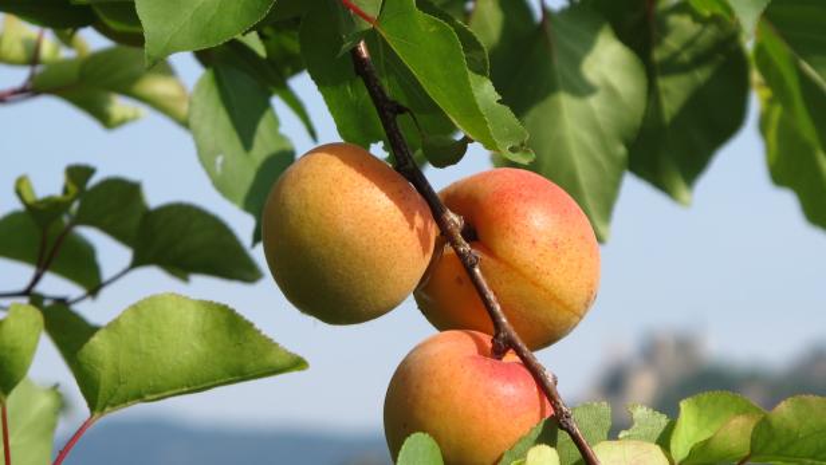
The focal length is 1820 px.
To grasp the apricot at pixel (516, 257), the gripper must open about 0.05m.
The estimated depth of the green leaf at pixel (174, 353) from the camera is 0.45m.
